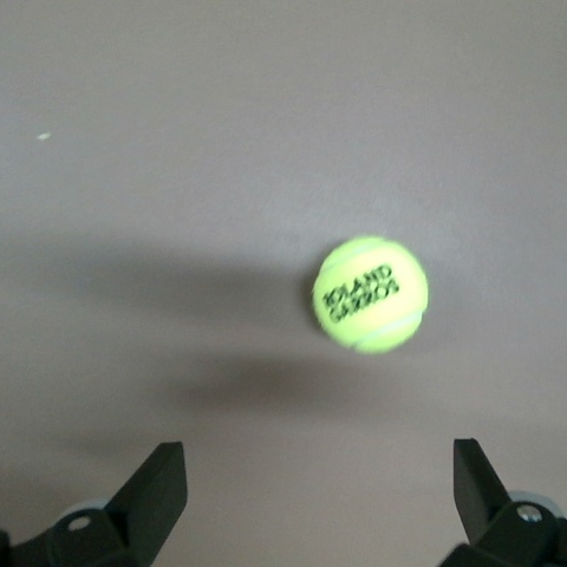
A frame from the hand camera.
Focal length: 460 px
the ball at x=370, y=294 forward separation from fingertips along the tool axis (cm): 9.3
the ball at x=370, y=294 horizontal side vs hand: right
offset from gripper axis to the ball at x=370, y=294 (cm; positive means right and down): (2.3, -4.4)
